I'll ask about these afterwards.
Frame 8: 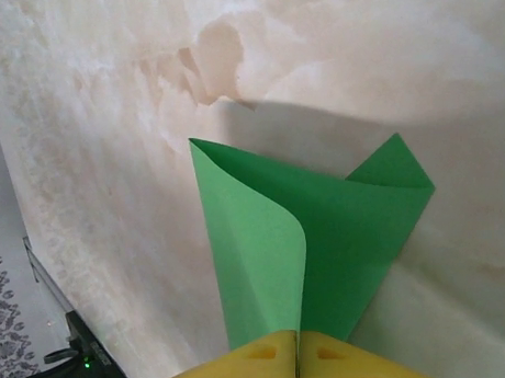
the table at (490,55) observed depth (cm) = 7.5
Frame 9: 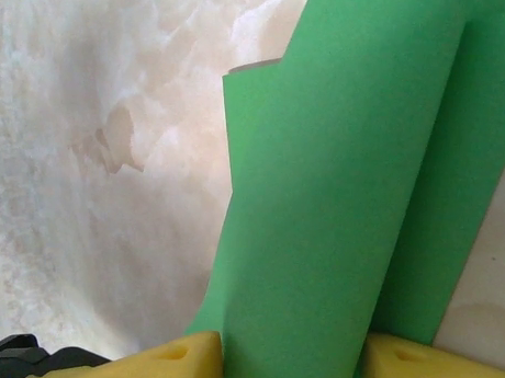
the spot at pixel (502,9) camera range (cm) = 6.2
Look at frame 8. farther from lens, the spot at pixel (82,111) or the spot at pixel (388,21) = spot at pixel (82,111)
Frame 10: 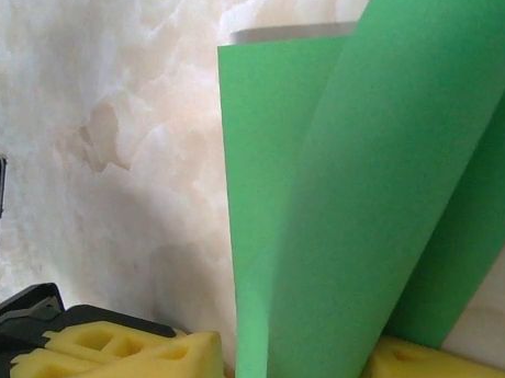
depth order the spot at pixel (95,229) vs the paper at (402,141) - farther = spot at pixel (95,229)
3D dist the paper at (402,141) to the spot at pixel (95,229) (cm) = 17.4
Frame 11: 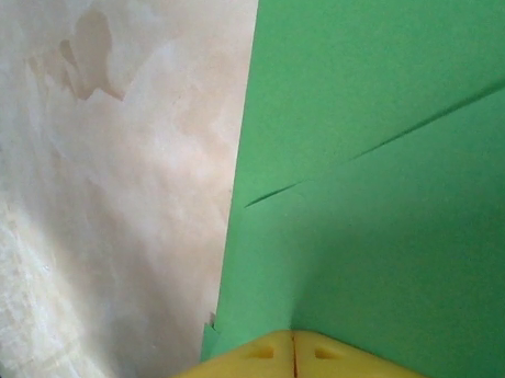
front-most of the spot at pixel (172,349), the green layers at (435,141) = green layers at (435,141)
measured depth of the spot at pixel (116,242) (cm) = 15.5
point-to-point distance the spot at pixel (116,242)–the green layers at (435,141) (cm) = 12.2
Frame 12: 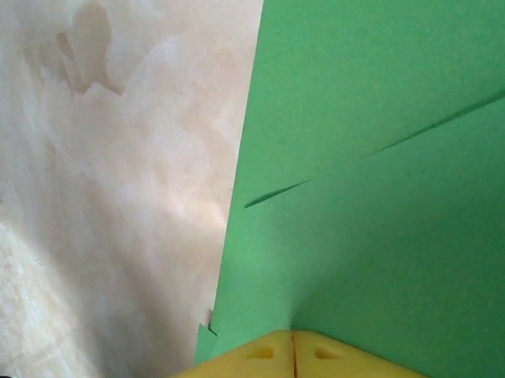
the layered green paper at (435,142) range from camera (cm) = 6.2
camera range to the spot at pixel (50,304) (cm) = 22.7
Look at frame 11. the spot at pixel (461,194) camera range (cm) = 5.9
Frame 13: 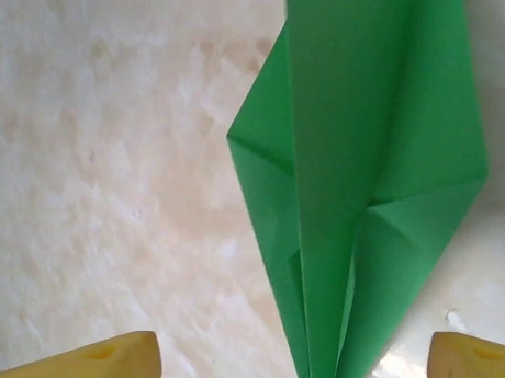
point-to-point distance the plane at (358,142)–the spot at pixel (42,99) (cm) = 26.0
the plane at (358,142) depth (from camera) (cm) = 14.8
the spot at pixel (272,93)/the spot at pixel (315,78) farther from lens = spot at pixel (272,93)
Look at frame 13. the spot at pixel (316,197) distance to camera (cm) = 14.1
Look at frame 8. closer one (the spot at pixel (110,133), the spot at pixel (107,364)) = spot at pixel (110,133)
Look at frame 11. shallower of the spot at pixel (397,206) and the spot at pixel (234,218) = spot at pixel (397,206)
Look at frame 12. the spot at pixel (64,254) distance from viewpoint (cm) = 19.6
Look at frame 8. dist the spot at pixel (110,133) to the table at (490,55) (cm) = 21.0
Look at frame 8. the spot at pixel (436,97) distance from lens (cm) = 8.6
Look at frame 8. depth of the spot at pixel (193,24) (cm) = 15.0
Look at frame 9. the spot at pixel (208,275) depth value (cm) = 14.3
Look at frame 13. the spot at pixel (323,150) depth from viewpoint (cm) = 13.8
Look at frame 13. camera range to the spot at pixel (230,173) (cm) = 21.4
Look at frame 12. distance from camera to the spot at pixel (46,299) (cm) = 23.0
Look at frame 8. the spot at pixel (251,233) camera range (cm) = 15.3
